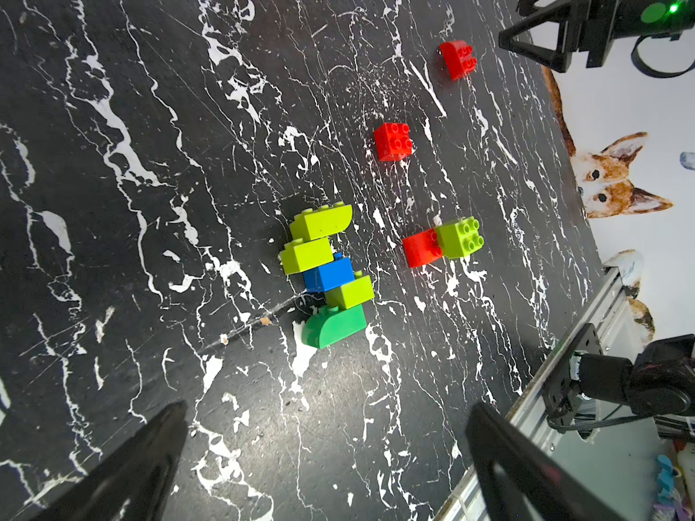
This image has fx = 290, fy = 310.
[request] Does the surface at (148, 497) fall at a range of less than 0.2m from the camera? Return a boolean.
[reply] true
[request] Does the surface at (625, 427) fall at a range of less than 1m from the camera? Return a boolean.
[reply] true
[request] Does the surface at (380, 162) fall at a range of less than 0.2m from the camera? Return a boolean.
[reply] false
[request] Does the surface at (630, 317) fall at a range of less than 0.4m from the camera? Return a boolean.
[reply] false
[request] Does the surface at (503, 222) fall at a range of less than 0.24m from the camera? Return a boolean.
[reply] false
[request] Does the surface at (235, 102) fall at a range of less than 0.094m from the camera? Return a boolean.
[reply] false
